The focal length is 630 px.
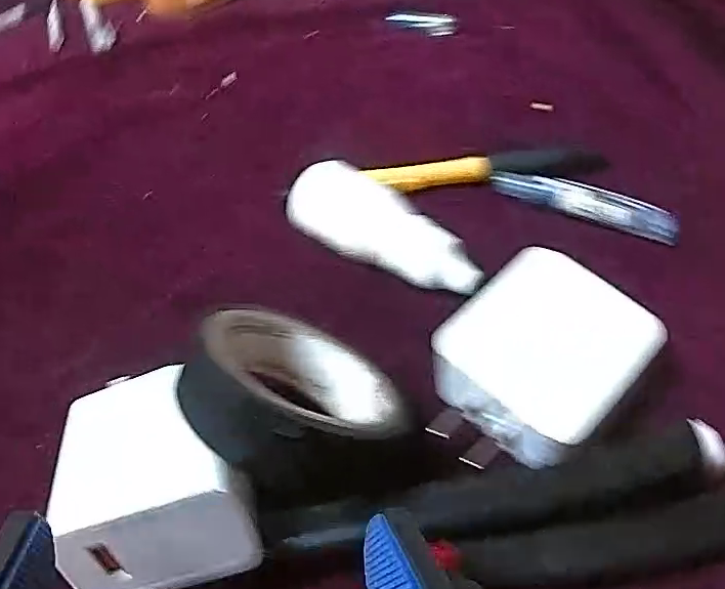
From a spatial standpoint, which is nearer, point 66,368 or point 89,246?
point 66,368

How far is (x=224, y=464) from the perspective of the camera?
0.131 metres

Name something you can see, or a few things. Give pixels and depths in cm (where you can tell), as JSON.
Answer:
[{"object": "white charger", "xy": [151, 488], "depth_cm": 12.6}, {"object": "black tape roll", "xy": [290, 405]}]

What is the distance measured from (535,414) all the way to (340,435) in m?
0.049

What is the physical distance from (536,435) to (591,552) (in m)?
0.032

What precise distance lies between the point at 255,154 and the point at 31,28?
354 millimetres

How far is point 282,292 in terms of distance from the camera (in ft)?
0.713

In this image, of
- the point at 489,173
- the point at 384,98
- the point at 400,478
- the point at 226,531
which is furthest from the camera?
the point at 384,98

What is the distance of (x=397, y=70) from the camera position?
0.304m

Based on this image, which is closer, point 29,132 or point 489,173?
point 489,173

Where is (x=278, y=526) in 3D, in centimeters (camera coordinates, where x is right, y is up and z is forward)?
(-1.9, -5.6, 14.4)

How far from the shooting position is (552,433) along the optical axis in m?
0.146

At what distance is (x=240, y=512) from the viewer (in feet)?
0.420

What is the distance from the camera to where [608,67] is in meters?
0.284

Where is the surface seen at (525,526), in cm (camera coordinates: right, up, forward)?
(4.1, -5.3, 14.2)

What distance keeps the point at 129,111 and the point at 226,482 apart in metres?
0.263

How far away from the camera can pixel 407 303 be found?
20.6 cm

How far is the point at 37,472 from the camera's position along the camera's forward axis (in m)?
0.179
